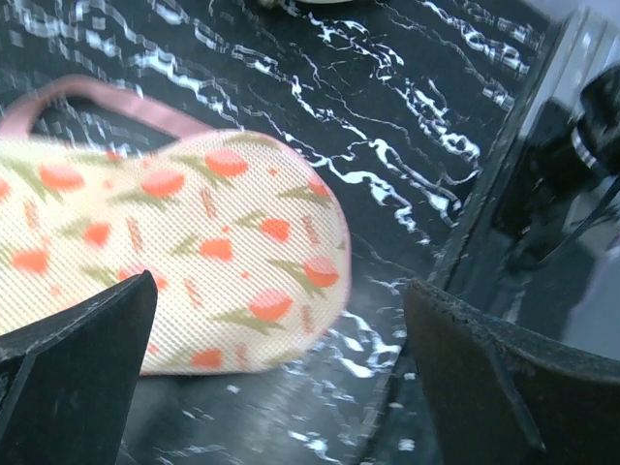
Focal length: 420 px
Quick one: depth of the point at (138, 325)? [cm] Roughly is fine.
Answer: approximately 13 centimeters
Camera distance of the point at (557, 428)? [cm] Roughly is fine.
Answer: approximately 7 centimeters
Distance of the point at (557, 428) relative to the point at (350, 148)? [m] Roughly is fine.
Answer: approximately 0.35 meters
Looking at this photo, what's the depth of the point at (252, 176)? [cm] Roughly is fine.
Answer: approximately 30 centimeters
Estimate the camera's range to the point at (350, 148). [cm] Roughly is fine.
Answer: approximately 40 centimeters
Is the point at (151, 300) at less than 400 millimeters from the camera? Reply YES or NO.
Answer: YES
